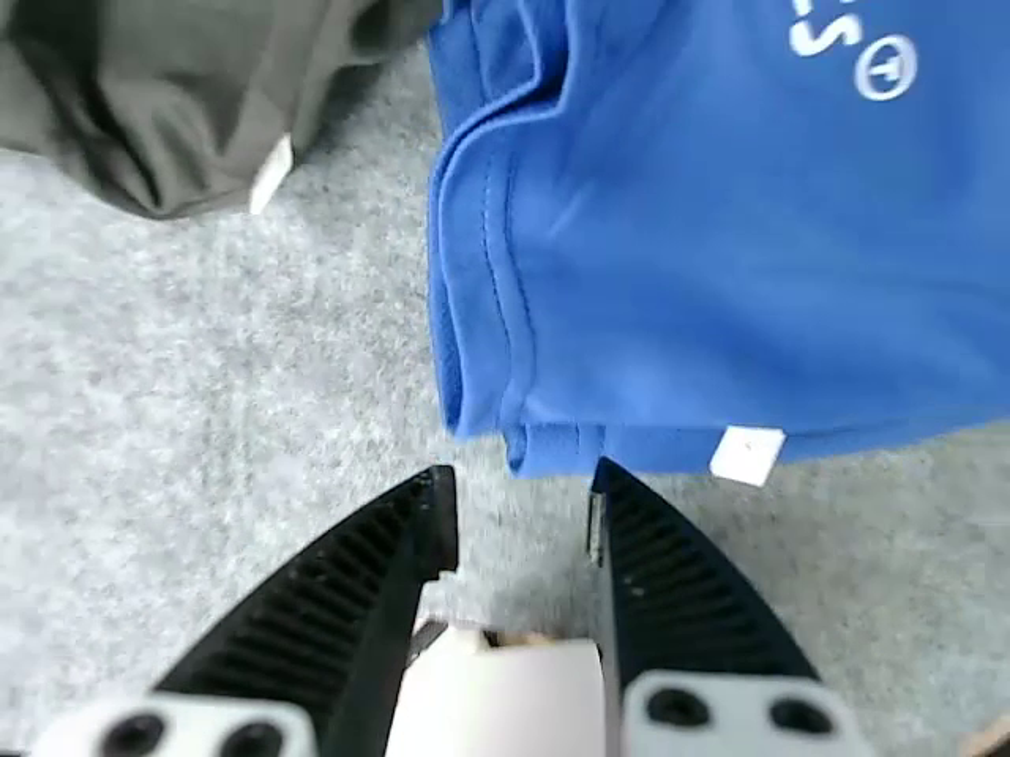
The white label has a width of 1.8 cm.
